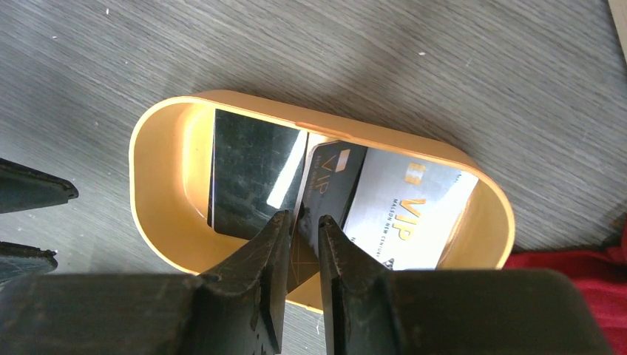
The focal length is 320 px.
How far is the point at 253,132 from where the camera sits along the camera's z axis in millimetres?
176

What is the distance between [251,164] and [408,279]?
15.7 cm

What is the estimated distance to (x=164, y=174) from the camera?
189 mm

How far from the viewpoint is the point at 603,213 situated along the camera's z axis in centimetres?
17.0

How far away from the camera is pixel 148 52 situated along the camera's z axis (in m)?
0.18

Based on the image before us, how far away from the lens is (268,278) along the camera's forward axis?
7.7 cm

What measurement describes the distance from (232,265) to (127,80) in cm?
16.4

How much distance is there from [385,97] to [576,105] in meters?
0.09

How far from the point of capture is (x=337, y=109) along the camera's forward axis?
0.18 m

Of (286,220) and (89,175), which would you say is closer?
(286,220)

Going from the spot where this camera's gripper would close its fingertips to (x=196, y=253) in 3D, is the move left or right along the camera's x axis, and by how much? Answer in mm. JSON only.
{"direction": "left", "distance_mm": 66}

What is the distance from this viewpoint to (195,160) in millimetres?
198

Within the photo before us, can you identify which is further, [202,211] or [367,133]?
[202,211]

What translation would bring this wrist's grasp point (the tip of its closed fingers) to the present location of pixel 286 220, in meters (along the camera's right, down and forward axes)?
(-0.007, -0.002, -0.013)

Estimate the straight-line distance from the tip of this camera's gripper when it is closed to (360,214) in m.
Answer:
0.04

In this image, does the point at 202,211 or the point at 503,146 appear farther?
the point at 202,211

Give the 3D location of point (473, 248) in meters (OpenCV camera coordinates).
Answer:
(0.087, 0.035, 0.169)

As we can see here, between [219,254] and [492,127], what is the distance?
171 mm

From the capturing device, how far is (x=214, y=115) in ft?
0.60

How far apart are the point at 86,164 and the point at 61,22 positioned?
0.296ft

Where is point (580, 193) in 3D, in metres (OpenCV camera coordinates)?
(0.144, 0.006, 0.168)

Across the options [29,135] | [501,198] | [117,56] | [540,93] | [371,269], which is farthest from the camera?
[29,135]

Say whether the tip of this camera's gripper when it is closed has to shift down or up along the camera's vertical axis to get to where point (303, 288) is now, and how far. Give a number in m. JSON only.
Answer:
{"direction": "down", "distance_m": 0.042}

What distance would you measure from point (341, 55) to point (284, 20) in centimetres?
3.5

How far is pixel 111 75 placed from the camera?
19.4 cm

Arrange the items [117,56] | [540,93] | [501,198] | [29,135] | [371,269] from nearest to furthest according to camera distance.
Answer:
1. [371,269]
2. [501,198]
3. [540,93]
4. [117,56]
5. [29,135]

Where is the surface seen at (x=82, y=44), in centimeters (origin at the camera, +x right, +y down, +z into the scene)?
(-13.7, -8.2, 19.0)
